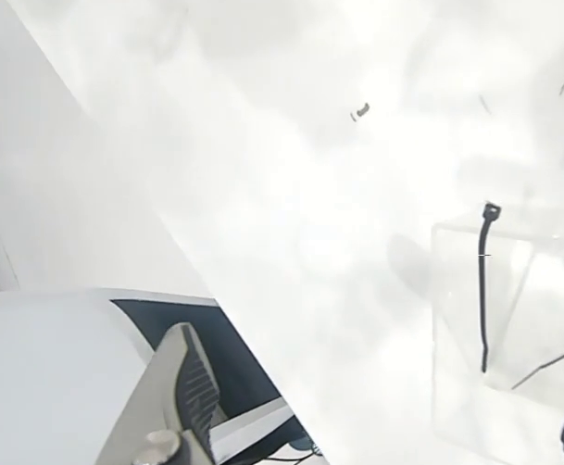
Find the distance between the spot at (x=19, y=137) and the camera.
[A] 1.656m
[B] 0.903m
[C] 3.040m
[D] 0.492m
[C]
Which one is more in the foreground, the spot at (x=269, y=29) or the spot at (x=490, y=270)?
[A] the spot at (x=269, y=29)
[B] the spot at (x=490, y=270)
[B]
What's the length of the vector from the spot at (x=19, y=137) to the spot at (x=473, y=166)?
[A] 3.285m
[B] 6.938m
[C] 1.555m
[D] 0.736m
[A]
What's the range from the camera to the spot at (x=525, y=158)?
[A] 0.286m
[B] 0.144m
[B]
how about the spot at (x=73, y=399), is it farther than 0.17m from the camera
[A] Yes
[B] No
[A]
